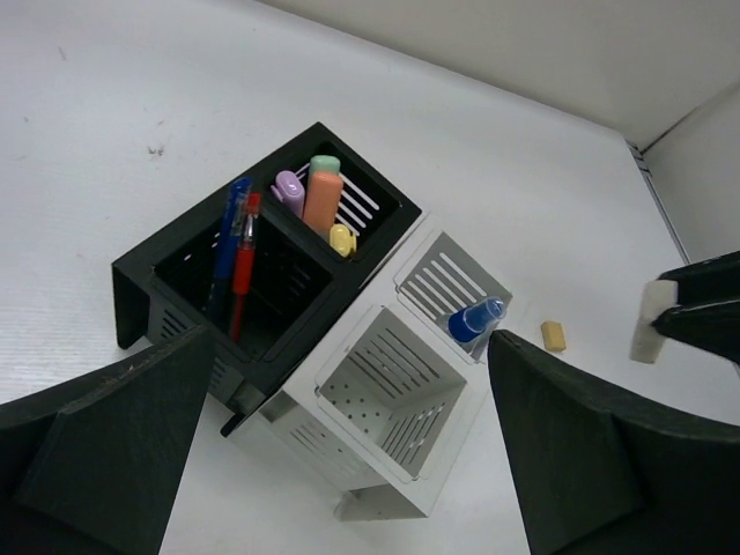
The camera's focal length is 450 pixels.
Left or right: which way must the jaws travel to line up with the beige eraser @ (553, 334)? Right, as far as I can tell.
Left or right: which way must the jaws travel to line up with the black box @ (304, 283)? Left, as far as I can tell.
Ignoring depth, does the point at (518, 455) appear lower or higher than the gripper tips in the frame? In the frame, the point at (518, 455) appears lower than the gripper tips.
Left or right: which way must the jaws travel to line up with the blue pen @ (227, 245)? Left, as far as I can tell.
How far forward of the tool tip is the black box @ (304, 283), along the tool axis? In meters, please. Approx. 0.111 meters.
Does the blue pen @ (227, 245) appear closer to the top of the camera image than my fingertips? Yes.
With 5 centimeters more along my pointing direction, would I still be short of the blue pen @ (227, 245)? yes
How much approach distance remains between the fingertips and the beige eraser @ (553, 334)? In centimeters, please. 20.4 centimeters forward.
